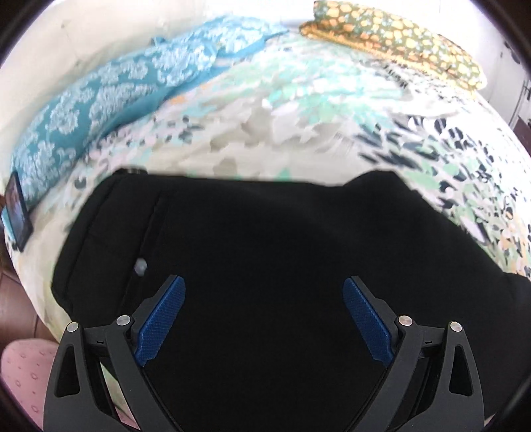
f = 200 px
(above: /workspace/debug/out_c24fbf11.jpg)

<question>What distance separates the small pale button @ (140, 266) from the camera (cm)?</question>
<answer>12.8 cm</answer>
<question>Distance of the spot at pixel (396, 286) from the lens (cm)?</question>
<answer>12.7 cm</answer>
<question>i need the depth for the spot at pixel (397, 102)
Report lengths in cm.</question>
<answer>32.2 cm</answer>
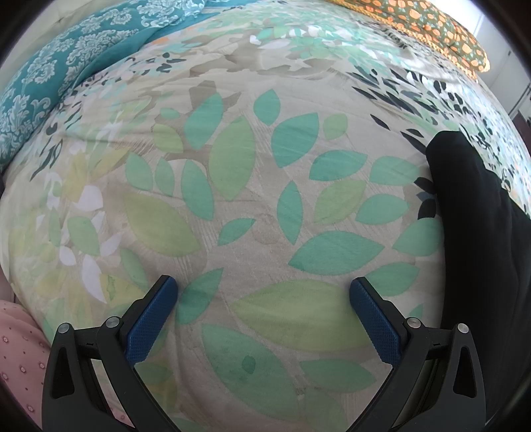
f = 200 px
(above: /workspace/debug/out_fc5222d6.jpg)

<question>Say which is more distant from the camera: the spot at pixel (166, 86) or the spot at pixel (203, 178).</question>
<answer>the spot at pixel (166, 86)</answer>
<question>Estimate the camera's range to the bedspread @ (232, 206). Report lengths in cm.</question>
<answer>11.9 cm</answer>
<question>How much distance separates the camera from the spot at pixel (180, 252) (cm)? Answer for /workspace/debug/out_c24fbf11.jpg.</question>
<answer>13.7 cm</answer>
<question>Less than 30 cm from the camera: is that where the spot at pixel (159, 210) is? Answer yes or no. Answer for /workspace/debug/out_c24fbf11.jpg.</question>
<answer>yes</answer>
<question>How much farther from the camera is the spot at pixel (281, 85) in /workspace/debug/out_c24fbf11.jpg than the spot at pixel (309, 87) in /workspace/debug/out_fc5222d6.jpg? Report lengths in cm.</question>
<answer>17.7 cm</answer>
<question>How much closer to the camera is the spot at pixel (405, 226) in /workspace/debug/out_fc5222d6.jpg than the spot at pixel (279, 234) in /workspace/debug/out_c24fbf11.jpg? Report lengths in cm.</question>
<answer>3.9 cm</answer>
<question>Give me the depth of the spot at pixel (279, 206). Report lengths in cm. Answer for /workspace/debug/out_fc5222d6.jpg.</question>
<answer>12.0 cm</answer>
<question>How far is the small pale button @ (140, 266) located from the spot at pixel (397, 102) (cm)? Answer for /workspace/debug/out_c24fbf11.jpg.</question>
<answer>52.0 cm</answer>
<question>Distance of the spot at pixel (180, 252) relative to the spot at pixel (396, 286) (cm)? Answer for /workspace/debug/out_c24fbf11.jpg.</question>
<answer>16.4 cm</answer>
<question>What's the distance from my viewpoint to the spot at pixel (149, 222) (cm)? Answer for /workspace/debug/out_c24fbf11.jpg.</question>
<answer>13.8 cm</answer>
